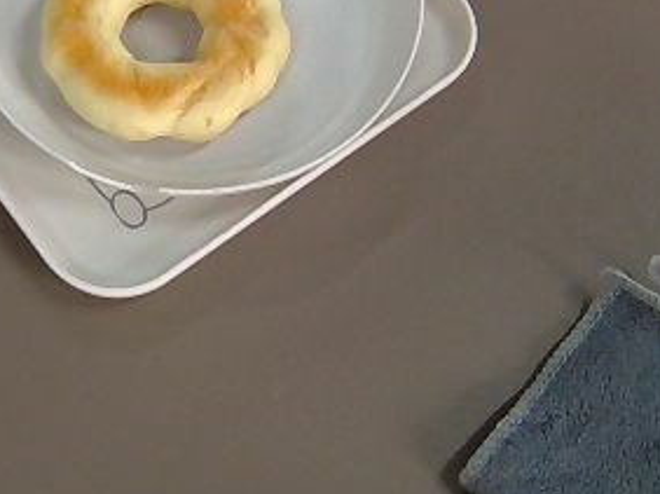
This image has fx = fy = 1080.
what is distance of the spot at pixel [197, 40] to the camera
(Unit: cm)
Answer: approx. 47 cm
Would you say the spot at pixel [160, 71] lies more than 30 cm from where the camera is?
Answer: yes
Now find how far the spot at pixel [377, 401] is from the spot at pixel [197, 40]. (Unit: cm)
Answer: approx. 17 cm
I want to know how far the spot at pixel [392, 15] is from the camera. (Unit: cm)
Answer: approx. 47 cm
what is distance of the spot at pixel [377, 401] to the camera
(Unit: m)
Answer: approx. 0.43 m
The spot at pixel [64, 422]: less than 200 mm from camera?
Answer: no
